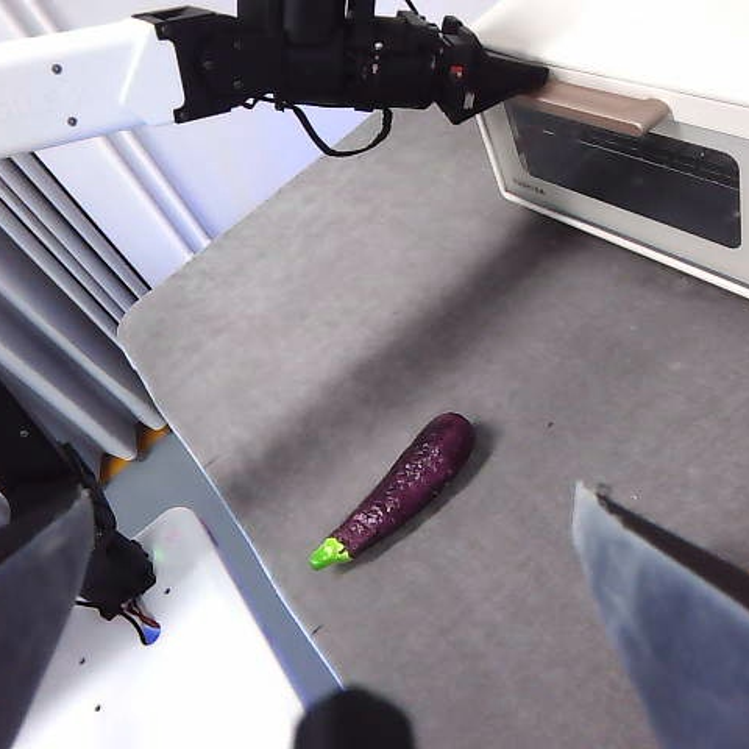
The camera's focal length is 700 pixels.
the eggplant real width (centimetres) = 4
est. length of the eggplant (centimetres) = 15
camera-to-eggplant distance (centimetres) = 56
